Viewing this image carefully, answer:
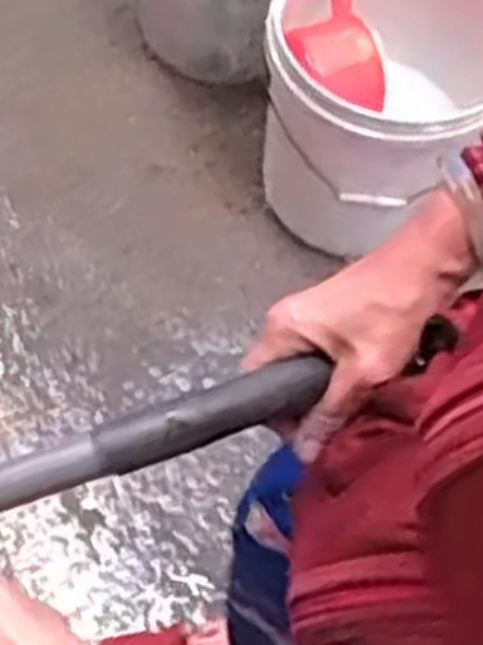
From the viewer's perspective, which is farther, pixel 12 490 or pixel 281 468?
pixel 281 468

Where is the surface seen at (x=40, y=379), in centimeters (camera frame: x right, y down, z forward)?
(-27.2, 7.8, 155.0)

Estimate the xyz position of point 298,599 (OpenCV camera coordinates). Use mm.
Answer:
(25, 120, 501)

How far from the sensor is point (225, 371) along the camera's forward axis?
5.263ft

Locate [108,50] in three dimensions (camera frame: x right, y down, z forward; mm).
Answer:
(-221, -449, 1912)

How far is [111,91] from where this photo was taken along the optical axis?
1869mm

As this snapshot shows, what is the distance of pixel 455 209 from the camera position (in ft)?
1.734

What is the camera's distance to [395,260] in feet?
1.750

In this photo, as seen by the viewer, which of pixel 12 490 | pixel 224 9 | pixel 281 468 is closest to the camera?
pixel 12 490

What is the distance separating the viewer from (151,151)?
1.789 m

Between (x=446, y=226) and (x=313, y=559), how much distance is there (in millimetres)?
159

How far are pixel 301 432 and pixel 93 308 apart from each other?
3.657 feet

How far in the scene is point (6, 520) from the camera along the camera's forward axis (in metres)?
1.439

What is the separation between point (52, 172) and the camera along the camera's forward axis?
1751 millimetres

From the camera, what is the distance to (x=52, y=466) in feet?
1.659

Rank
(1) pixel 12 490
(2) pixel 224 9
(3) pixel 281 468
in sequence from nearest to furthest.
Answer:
1. (1) pixel 12 490
2. (3) pixel 281 468
3. (2) pixel 224 9

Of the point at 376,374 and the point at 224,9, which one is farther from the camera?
the point at 224,9

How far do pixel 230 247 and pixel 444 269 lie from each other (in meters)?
1.187

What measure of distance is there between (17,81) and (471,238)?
144.6 centimetres

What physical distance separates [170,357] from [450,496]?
127.8 cm

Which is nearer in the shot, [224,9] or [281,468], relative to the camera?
[281,468]

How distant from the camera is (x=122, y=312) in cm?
163.0

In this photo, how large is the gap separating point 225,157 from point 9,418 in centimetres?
54.7
